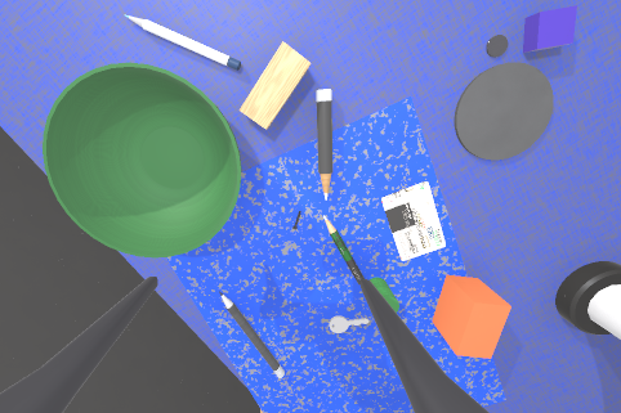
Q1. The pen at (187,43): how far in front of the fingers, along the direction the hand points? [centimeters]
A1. 16.7 centimeters

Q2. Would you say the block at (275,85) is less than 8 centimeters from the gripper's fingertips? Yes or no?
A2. No

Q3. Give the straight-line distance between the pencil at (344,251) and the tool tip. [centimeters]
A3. 19.9 centimeters

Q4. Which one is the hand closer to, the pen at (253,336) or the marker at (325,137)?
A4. The marker

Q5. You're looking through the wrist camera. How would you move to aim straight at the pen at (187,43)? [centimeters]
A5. Left 8.1 centimeters and up 14.5 centimeters

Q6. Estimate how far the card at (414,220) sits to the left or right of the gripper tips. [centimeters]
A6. Right 15.9 centimeters

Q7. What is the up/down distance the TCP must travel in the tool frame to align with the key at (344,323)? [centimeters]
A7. Down 17.7 centimeters

